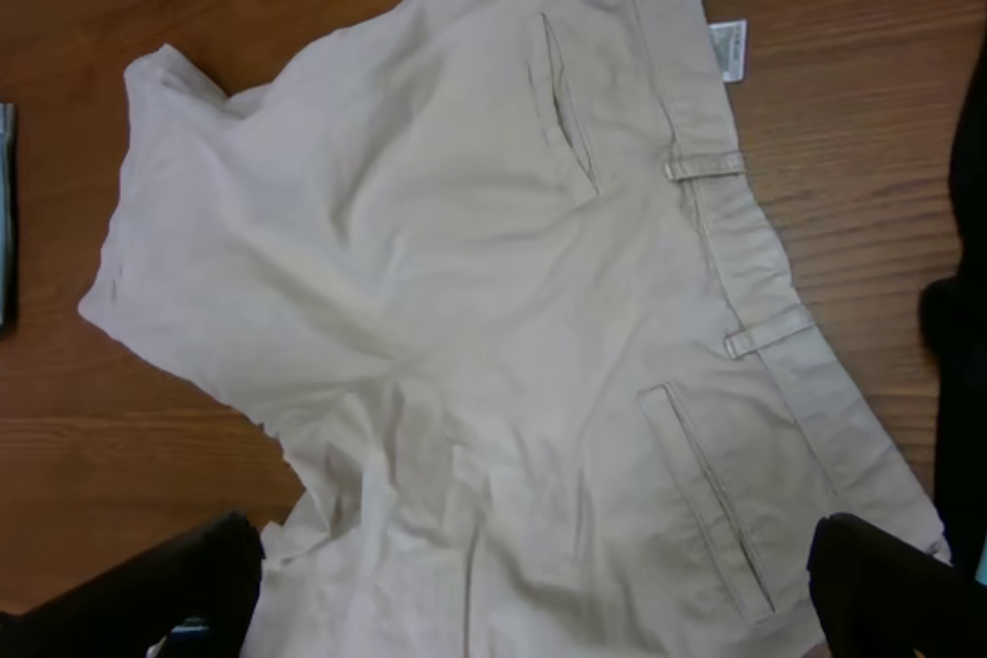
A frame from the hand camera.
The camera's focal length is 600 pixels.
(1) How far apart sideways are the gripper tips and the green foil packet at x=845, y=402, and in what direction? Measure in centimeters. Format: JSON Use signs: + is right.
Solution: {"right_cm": null}
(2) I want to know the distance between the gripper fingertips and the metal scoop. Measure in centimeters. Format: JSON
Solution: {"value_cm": null}
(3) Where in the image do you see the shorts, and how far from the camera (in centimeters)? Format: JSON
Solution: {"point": [501, 313], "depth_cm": 40.7}
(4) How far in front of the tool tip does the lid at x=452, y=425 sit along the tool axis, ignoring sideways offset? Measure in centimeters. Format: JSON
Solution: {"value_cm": null}
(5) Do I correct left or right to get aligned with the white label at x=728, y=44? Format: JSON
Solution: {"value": "right"}
